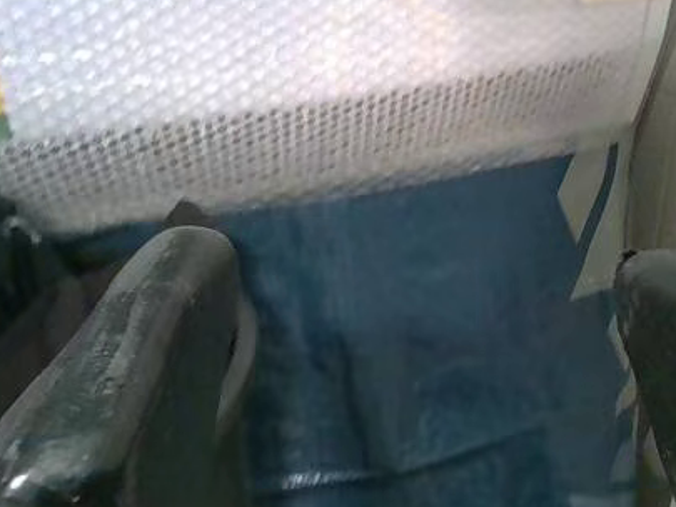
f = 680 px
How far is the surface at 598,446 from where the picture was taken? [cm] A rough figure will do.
58 centimeters
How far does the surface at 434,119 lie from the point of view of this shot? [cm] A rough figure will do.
44 centimeters
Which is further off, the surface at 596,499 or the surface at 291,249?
the surface at 596,499
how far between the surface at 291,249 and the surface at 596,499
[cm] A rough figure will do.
35 centimeters
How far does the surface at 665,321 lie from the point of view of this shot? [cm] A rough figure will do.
9 centimeters
